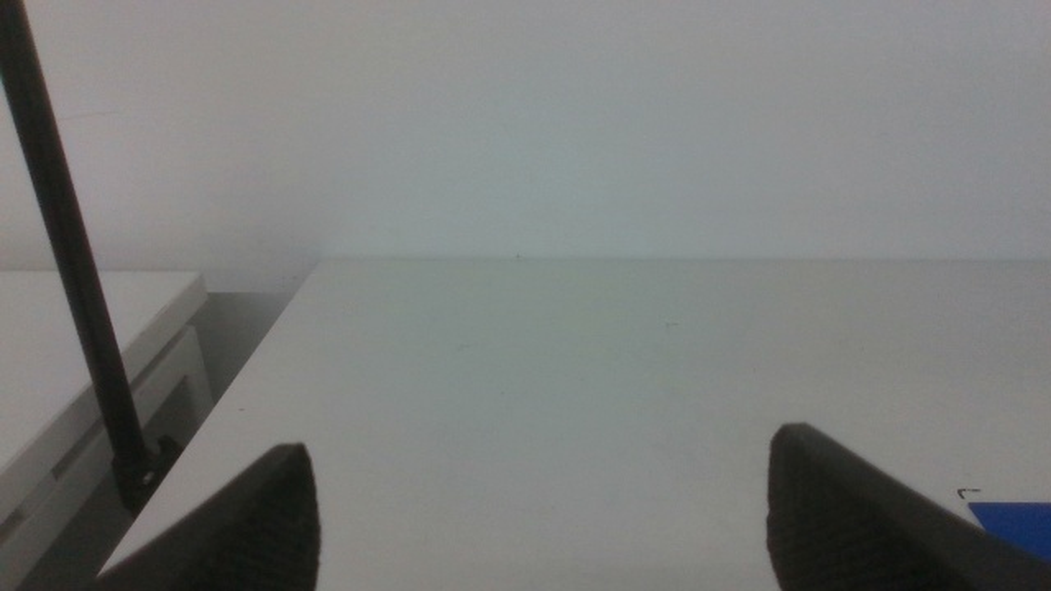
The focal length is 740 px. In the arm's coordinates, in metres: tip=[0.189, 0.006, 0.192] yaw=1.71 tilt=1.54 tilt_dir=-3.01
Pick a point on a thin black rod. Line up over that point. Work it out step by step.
Thin black rod: at (74, 263)
Spot straight below the gripper: below the picture
Error right in the picture ~ -0.254 m
Error up in the picture ~ 0.296 m
Picture right, in the arm's axes = (cos(yaw), sin(yaw)) = (cos(1.71), sin(1.71)) = (-0.139, 0.990)
Picture up, in the arm's axes = (-sin(yaw), cos(yaw)) = (-0.990, -0.139)
Move = error right * picture right + error up * picture up = -0.254 * (-0.139, 0.990) + 0.296 * (-0.990, -0.139) = (-0.258, -0.293) m
Target = tip + move = (0.189, 0.006) + (-0.258, -0.293) = (-0.069, -0.287) m
Distance to move = sqrt((-0.258)**2 + (-0.293)**2) = 0.390 m
Lined up to begin with (within 0.02 m)? 0.390 >= 0.02, so no
